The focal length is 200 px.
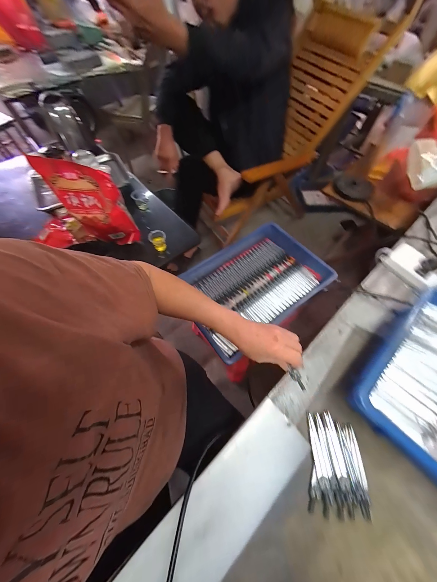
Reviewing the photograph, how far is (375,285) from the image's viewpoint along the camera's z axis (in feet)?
1.507

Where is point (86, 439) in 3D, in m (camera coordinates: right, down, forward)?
(-0.118, 0.132, 0.179)

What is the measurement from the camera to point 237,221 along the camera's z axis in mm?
1303

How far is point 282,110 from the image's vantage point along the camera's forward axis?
98.3cm

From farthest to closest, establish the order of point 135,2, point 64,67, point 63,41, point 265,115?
point 63,41 → point 64,67 → point 265,115 → point 135,2

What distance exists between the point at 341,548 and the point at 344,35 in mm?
1581

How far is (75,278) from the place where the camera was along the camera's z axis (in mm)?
191

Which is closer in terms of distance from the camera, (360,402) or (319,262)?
(360,402)

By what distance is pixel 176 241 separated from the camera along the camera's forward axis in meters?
0.678

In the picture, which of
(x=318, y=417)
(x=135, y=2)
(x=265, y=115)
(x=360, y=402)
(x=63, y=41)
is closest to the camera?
(x=360, y=402)

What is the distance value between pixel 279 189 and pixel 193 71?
0.645 meters

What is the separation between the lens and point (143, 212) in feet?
2.466

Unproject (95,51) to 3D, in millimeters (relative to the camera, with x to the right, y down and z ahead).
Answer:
(-814, -1588, 1335)

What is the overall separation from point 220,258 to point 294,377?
16.62 inches

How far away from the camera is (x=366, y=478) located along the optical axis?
307mm

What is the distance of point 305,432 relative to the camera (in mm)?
330

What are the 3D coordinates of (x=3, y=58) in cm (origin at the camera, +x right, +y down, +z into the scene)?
(-141.5, -153.1, 132.5)

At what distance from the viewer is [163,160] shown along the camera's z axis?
35.00 inches

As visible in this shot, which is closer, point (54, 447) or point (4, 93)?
point (54, 447)

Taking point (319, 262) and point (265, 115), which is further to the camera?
point (265, 115)

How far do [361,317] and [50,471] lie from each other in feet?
1.715

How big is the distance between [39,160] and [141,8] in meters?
0.389

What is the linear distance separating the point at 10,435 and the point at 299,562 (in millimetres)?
368
